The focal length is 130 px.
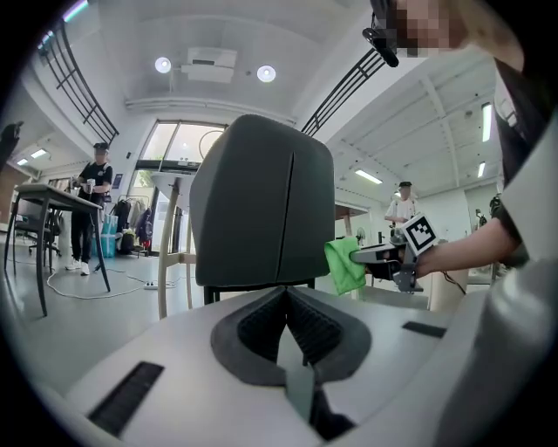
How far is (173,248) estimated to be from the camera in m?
2.863

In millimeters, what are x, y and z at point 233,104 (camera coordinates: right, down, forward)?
(-1490, -3769, 3206)

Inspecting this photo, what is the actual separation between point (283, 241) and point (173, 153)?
485.5 cm

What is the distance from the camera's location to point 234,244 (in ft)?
0.845

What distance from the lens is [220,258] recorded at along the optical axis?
9.62 inches

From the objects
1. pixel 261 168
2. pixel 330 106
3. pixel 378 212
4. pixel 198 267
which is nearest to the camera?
pixel 198 267

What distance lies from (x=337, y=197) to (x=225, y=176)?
17.084ft

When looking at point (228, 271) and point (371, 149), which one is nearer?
point (228, 271)

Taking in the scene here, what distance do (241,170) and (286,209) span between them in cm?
13.2

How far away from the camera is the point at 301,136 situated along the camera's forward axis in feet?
1.035

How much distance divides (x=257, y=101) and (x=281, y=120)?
41.76 inches

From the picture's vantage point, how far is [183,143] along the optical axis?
128.91 inches

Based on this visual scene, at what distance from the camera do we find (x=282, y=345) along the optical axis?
51.8 centimetres

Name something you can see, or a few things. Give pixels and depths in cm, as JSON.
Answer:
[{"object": "cloth", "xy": [345, 264], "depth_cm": 28.1}]

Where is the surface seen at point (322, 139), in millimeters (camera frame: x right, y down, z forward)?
(839, -1683, 2318)

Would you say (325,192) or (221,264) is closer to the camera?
(221,264)

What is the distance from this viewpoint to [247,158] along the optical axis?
26.0 cm

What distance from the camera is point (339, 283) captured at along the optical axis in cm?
27.0
